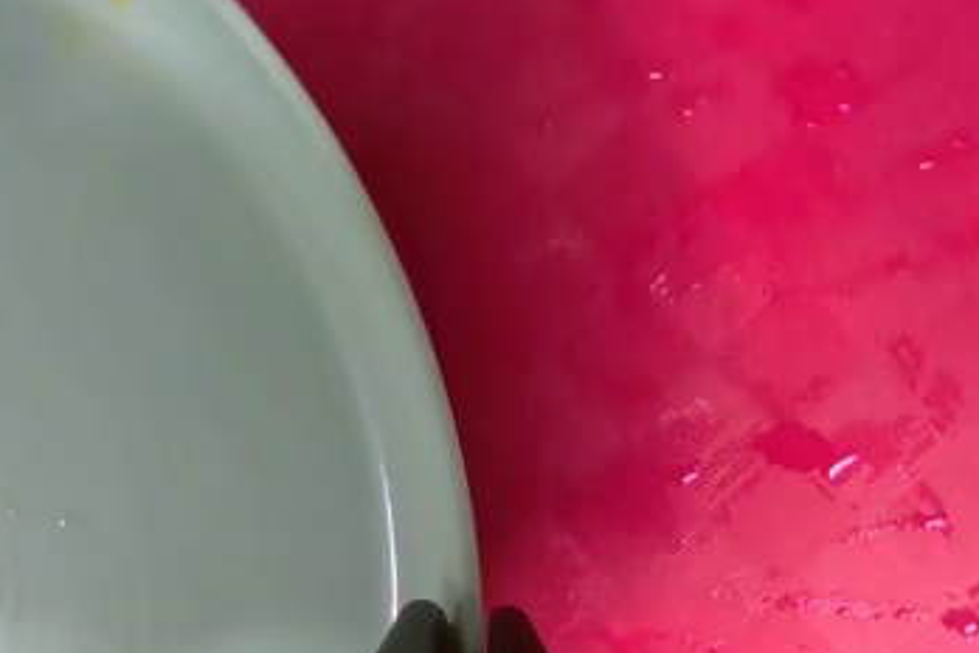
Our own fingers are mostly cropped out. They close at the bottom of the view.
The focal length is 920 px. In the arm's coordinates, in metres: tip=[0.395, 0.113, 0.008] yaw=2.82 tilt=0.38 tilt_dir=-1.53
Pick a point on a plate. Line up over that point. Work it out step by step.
Plate: pixel (23, 502)
Where the gripper would land: (474, 607)
Gap right in the image ≈ -0.059 m
Gap up in the image ≈ 0.009 m
Image right, in the arm's axes = (cos(yaw), sin(yaw)) = (cos(2.82), sin(2.82)) = (-0.949, 0.316)
Image up, in the arm's axes = (-sin(yaw), cos(yaw)) = (-0.316, -0.949)
Move = gap right * image right + gap up * image up = -0.059 * (-0.949, 0.316) + 0.009 * (-0.316, -0.949) = (0.053, -0.027) m
New position = tip + move = (0.395, 0.113) + (0.053, -0.027) = (0.448, 0.086) m
Length of the move = sqrt(0.053^2 + (-0.027)^2) = 0.059 m
Lined up to begin with (within 0.02 m)? 0.059 >= 0.02, so no
